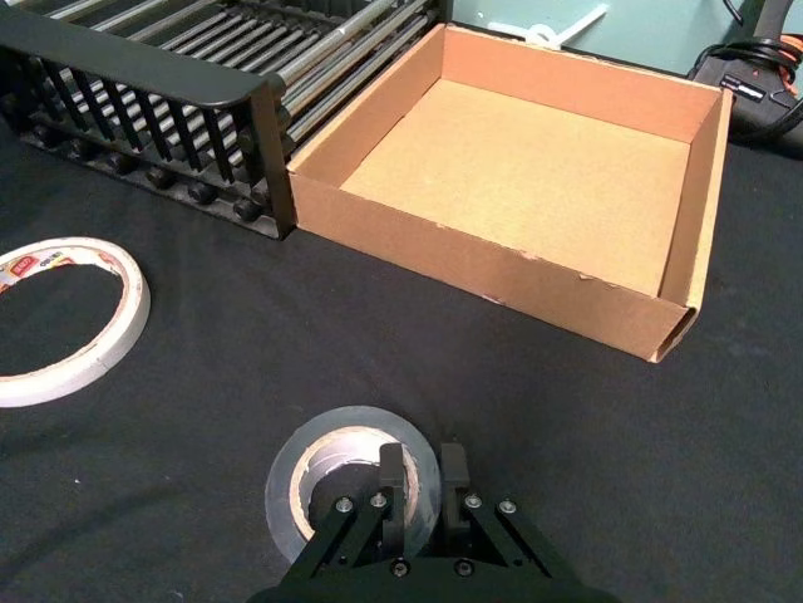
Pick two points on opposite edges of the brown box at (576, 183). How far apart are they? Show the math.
Real span ≈ 20.1 cm
Endpoints: (356, 100), (711, 235)
Span in pixels = √((711 − 356)² + (235 − 100)²) = 380 px
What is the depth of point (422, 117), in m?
0.35
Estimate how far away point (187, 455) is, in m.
0.20
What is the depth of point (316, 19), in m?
0.41
